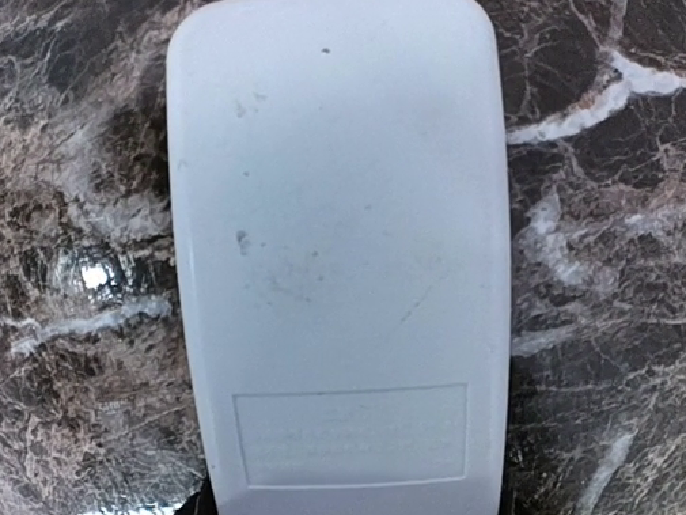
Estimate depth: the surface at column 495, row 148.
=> 6.7 cm.
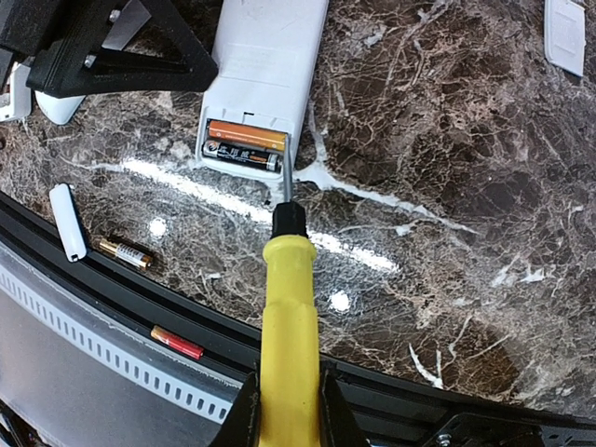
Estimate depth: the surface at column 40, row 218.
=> 22.0 cm.
